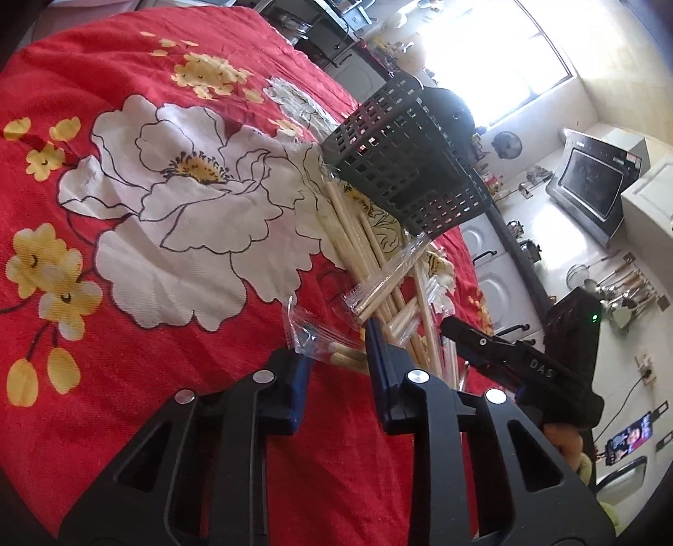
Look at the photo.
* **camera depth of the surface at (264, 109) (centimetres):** 20
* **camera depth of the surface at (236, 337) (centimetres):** 9
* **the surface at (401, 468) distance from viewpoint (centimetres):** 11
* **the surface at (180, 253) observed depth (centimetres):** 9
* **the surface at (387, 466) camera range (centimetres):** 10
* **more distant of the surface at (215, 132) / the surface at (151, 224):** surface at (215, 132)
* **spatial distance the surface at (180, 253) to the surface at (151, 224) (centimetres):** 2
